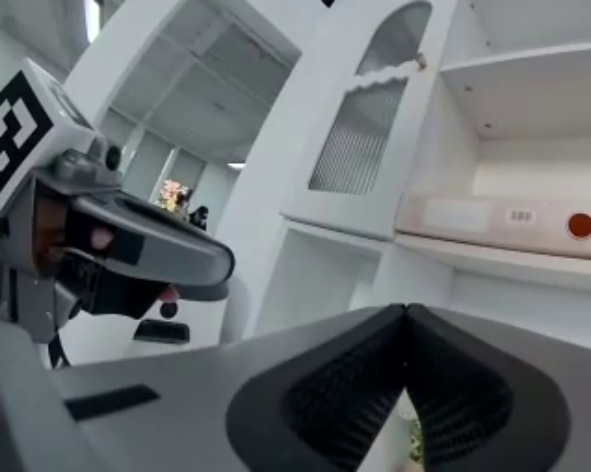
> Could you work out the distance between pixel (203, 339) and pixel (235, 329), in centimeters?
19.1 cm
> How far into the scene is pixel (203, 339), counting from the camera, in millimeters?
938 mm
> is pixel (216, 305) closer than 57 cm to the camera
No
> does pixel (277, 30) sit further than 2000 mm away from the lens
No
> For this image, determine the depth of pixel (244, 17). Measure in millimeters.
1507 mm
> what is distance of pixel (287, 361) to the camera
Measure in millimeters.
81 mm
